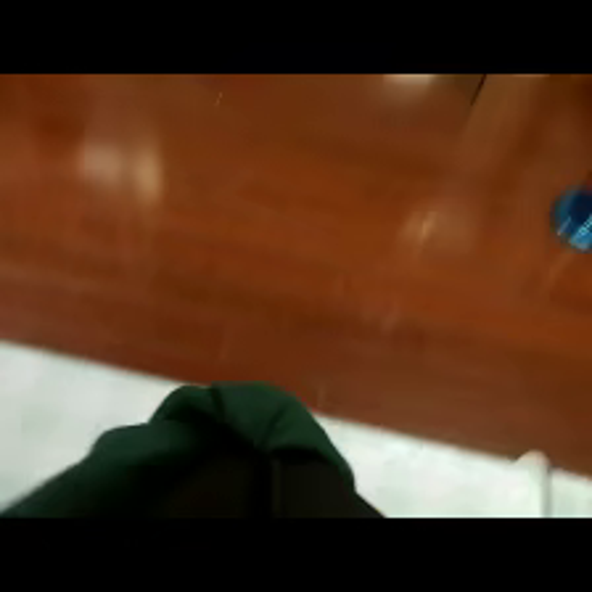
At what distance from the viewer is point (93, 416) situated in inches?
25.83

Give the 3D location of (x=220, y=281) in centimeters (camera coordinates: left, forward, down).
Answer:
(4.4, 73.8, -5.9)

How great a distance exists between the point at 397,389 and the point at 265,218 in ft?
0.85

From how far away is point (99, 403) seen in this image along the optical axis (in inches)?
26.16

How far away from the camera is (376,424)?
0.68 m

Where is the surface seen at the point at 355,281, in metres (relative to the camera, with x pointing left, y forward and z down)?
(-0.119, 0.733, -0.058)

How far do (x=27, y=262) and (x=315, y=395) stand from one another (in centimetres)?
38.5

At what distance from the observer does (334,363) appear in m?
0.71

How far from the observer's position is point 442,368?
28.12 inches

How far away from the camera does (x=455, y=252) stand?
2.385 feet

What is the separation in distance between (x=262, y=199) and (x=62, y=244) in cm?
25.4

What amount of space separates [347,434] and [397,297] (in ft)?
0.59

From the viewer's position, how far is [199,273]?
73.9 centimetres

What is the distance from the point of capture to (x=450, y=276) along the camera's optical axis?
0.73 metres

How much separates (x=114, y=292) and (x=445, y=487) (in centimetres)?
43.9

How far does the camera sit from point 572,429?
2.267 ft

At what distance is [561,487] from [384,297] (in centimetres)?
28.3

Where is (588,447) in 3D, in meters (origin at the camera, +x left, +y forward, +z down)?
(-0.371, 0.682, 0.133)
